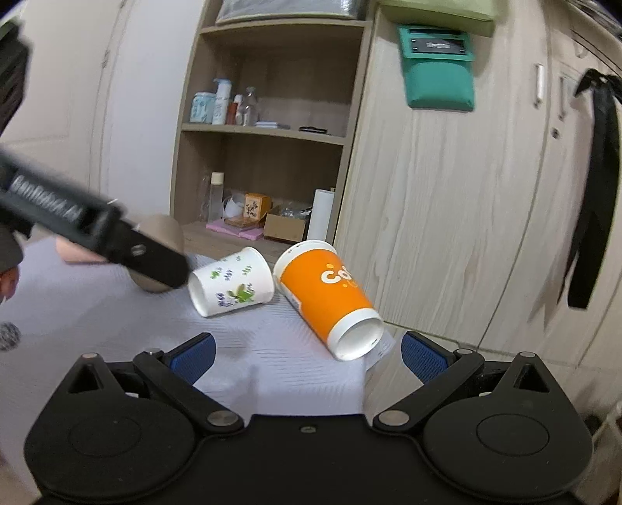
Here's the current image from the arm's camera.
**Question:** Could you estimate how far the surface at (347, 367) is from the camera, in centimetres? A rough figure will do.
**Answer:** 28 cm

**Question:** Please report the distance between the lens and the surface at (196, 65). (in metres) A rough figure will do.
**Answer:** 0.62 m

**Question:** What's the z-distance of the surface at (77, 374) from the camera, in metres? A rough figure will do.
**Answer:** 0.06 m

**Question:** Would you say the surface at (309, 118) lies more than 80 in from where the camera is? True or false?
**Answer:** False

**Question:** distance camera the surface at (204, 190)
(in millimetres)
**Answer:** 879 mm

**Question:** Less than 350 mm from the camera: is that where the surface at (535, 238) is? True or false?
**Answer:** False

